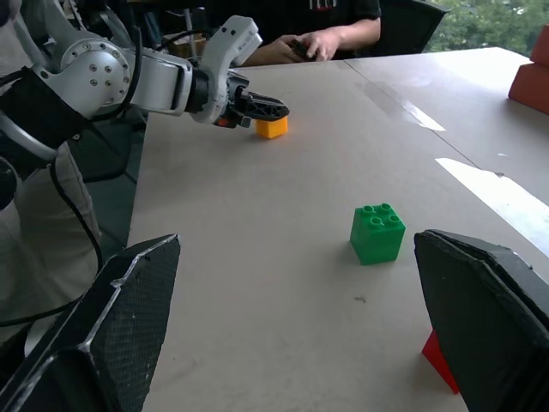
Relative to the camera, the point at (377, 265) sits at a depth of 11 inches.
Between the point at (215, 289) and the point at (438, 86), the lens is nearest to the point at (215, 289).
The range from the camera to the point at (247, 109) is 16 inches.
